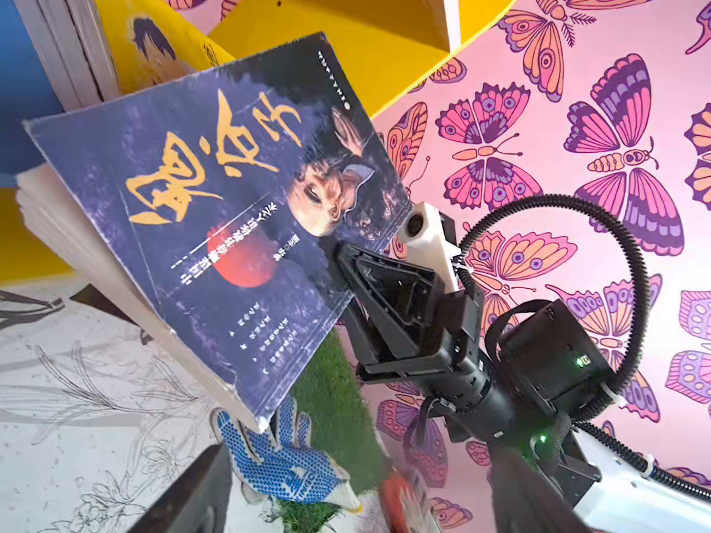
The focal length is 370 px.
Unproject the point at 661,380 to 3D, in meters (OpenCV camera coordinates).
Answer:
(0.509, 0.177, 0.608)

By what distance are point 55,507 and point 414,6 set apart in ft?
1.666

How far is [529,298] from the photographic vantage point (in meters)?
0.673

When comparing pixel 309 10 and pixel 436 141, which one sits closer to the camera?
pixel 309 10

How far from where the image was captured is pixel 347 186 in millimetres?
254

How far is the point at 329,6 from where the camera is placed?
402 mm

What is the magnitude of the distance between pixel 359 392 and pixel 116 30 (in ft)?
1.961

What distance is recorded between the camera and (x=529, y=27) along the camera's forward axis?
65.9cm

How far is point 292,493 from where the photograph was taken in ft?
1.365

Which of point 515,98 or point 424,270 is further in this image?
point 515,98

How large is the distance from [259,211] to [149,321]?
73 mm

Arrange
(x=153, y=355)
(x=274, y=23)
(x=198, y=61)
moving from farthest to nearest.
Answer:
(x=274, y=23), (x=153, y=355), (x=198, y=61)

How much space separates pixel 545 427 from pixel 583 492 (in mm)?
56

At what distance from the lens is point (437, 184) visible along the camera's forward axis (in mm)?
723

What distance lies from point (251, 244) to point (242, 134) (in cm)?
5.8

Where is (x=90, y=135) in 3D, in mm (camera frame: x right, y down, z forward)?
(-108, -51, 150)

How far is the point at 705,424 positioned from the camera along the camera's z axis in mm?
590

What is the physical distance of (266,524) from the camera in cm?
40.5

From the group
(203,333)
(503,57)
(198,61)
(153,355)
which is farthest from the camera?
(503,57)

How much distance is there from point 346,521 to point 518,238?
518 mm

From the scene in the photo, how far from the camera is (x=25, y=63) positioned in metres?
0.244

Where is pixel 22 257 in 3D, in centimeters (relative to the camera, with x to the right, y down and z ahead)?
(-28.4, -0.7, 31.6)

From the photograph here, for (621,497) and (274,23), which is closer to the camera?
(621,497)
